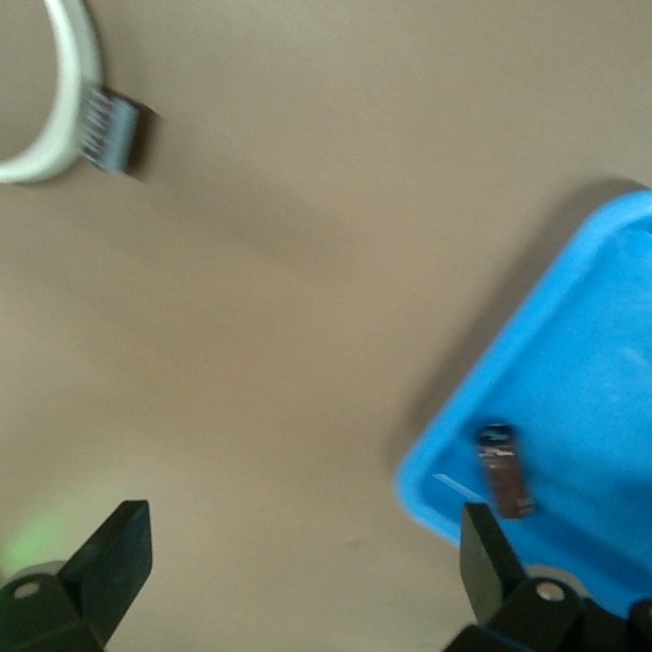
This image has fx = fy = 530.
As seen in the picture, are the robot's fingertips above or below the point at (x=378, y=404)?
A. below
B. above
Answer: A
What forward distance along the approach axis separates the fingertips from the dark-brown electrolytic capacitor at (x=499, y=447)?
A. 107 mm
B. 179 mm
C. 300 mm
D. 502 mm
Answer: B
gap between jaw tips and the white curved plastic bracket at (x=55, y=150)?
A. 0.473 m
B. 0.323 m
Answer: B
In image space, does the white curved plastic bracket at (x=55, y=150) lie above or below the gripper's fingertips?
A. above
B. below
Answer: A
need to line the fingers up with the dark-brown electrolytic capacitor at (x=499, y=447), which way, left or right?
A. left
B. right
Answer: B
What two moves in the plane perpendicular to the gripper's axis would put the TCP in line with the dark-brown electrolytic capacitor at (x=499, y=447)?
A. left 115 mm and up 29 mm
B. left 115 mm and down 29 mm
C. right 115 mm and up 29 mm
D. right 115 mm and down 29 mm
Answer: D
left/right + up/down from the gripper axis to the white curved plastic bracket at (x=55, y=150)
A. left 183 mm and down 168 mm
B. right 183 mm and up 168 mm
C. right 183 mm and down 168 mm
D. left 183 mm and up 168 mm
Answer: D
